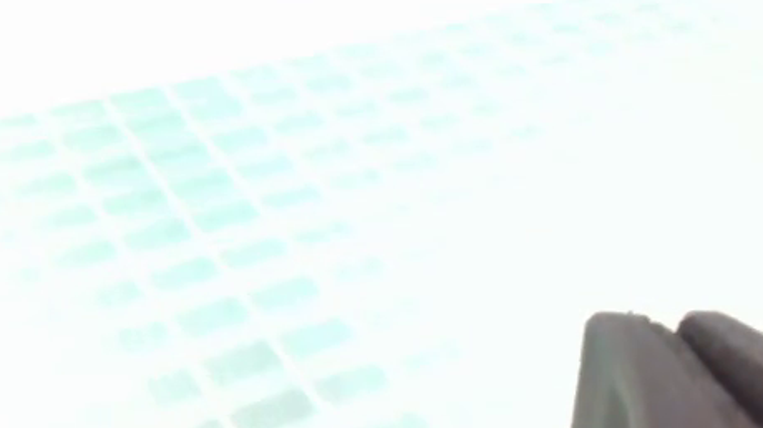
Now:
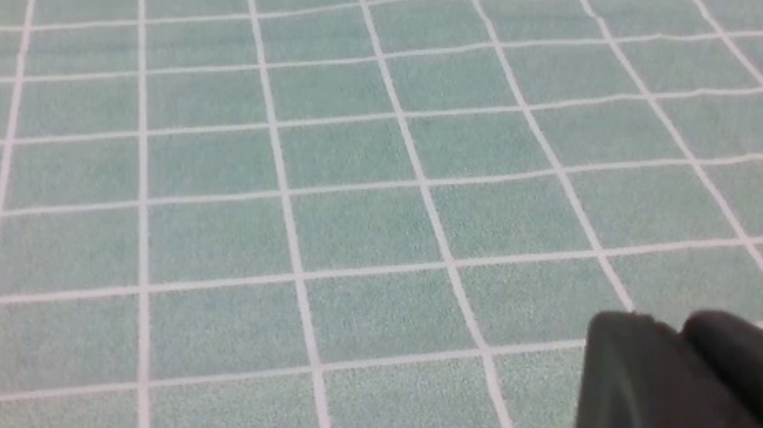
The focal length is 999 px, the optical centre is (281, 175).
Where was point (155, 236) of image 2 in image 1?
out of view
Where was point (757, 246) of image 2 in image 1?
out of view
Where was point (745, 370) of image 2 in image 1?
on the gripper
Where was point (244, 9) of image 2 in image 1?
out of view
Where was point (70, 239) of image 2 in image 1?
out of view
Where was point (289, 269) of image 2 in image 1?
out of view
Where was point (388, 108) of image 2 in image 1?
out of view
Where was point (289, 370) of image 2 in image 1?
out of view
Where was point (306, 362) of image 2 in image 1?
out of view
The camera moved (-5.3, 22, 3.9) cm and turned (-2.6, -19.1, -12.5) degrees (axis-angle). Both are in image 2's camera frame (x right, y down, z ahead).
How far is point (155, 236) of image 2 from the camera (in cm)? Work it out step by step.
Same point in image 1: out of view, so can't triangulate
Depth by eye ~ 33.9 cm
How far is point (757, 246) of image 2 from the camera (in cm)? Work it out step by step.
Same point in image 1: out of view, so can't triangulate
Depth by eye ~ 33.3 cm
